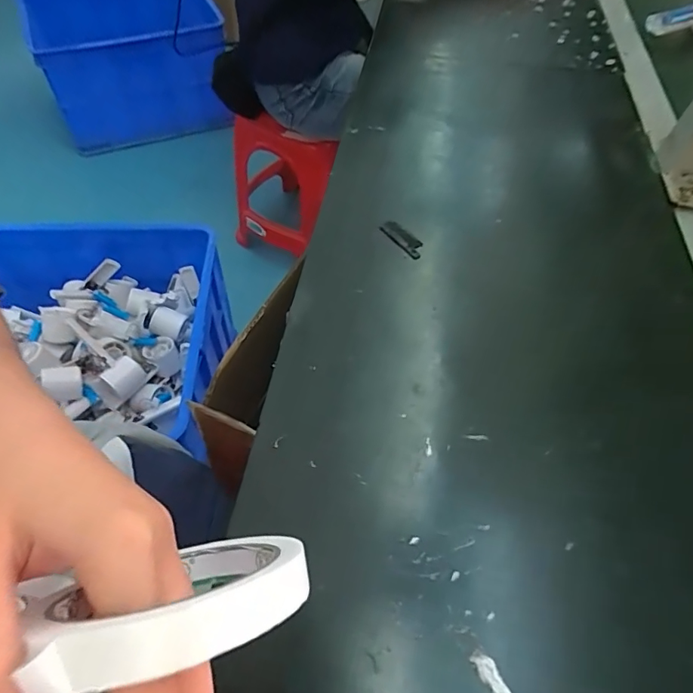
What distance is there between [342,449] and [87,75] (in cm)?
182.8

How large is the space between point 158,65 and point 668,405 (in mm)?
1750

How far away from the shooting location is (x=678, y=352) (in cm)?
33.0

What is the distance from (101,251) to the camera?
1091 mm

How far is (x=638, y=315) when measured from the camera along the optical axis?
1.166 ft

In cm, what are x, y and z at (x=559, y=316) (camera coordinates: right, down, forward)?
(15.8, -2.2, 35.6)

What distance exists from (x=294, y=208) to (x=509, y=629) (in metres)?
1.51

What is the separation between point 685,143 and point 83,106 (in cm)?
182.9

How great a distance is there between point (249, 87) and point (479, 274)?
89.9 centimetres

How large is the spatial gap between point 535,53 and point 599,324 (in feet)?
1.39

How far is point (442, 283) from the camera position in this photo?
0.37 m

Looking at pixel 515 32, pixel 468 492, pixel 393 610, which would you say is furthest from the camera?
pixel 515 32

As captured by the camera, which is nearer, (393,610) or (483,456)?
(393,610)

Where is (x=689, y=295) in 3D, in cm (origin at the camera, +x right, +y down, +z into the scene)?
(25.7, -3.8, 36.0)

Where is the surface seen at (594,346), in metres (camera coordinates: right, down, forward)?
(0.177, 0.000, 0.343)

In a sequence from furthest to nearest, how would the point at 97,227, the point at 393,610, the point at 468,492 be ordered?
the point at 97,227 → the point at 468,492 → the point at 393,610

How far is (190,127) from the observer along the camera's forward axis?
177.8 cm

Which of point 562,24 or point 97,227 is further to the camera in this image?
point 97,227

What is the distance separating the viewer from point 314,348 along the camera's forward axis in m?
0.33

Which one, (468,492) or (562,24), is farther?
(562,24)

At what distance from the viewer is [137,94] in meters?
1.64

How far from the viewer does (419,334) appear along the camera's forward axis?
1.110 feet

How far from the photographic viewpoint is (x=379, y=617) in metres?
0.24
